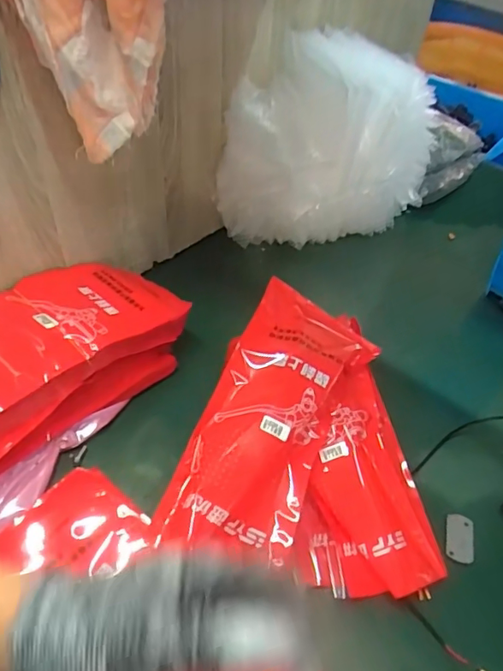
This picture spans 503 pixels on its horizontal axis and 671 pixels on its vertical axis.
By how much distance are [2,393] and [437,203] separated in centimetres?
84.6

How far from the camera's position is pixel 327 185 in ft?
2.648

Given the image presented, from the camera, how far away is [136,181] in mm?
696

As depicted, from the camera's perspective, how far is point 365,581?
523 millimetres

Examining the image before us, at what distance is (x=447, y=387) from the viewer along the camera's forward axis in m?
0.759

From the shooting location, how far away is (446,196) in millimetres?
1048

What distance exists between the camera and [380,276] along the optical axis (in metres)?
0.961

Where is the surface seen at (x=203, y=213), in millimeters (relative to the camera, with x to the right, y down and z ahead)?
(-90, -226, 992)

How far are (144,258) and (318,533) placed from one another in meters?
0.497

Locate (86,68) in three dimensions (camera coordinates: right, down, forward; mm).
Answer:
(-166, -268, 538)

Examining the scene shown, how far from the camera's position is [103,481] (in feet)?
1.889

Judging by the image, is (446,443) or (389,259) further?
(389,259)

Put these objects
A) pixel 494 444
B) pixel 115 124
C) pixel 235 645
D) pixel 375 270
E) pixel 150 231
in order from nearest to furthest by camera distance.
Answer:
pixel 235 645, pixel 115 124, pixel 494 444, pixel 150 231, pixel 375 270

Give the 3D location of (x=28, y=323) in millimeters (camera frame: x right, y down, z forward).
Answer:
(-253, -13, 606)

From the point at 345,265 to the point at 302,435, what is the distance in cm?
44.9

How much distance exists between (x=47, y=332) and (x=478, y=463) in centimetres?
53.4

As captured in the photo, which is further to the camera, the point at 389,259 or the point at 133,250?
the point at 389,259

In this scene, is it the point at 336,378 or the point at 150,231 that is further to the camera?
the point at 150,231

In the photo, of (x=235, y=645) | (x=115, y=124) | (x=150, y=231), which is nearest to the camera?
(x=235, y=645)

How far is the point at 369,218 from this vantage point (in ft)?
3.038

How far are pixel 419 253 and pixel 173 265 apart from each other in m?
0.449

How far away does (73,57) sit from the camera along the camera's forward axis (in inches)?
20.44

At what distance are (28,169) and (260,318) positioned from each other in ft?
1.011
